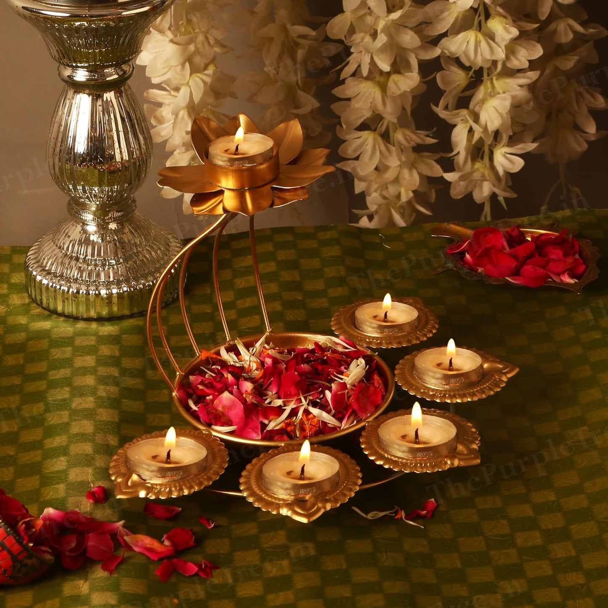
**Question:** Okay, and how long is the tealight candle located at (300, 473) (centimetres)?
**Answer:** 3.8 cm

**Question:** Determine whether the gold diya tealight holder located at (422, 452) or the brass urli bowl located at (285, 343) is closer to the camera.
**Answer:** the gold diya tealight holder

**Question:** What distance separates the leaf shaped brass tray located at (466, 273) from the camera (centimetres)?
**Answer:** 88.5 cm

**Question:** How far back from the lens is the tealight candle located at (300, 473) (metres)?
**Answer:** 0.669 m

